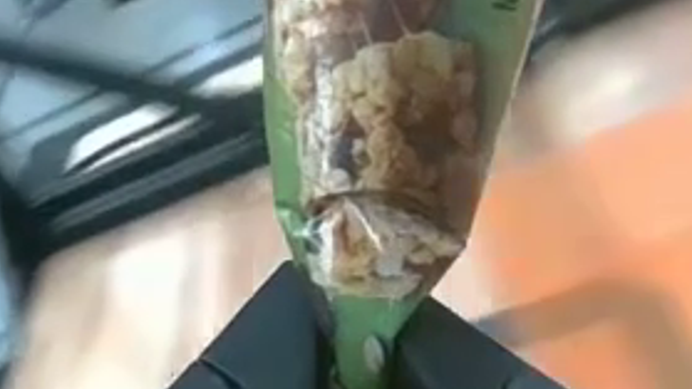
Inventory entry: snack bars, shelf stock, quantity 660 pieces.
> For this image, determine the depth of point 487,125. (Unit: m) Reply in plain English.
0.087 m, roughly.
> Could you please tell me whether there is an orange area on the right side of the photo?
Yes, there is a blurry orange area on the right side.
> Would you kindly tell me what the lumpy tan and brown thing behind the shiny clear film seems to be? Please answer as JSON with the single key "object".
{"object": "a packaged snack that looks like a granola or nut bar"}
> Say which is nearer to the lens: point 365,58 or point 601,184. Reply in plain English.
That's point 365,58.
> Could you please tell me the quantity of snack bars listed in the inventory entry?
660 pieces
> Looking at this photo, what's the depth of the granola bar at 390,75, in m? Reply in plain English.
Maybe 0.084 m.
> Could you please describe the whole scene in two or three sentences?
A green package with a clear front, showing a lumpy tan and brown food inside, hangs in the middle of the view with its narrow lower end between two black gripper fingers. The background is blurry, with dark bars and bluish-grey areas on the left and a pale surface with an orange patch on the right.
